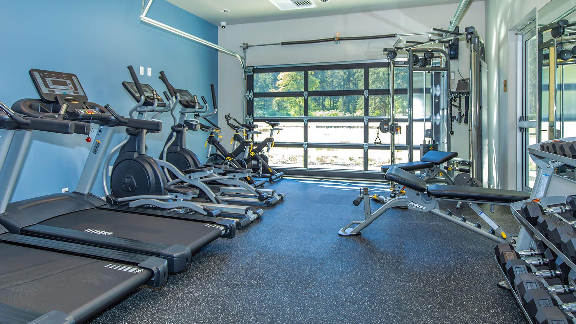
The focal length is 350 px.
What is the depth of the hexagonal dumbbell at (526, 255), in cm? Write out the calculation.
Edge pixels: (495, 255), (542, 253)
True span ~ 28.3 cm
Apparent span = sqrt((542 - 495)**2 + (255 - 253)**2) = 47 px
Depth = focal length * true span / apparent span = 350 * 28.3 / 47 = 210.7 cm
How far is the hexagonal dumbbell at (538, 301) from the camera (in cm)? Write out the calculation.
Edge pixels: (525, 308), (549, 294)
True span ~ 13.2 cm
Apparent span = sqrt((549 - 525)**2 + (308 - 294)**2) = 28 px
Depth = focal length * true span / apparent span = 350 * 13.2 / 28 = 165.0 cm
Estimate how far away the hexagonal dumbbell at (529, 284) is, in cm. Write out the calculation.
Edge pixels: (518, 294), (542, 282)
True span ~ 13.4 cm
Apparent span = sqrt((542 - 518)**2 + (294 - 282)**2) = 27 px
Depth = focal length * true span / apparent span = 350 * 13.4 / 27 = 173.7 cm
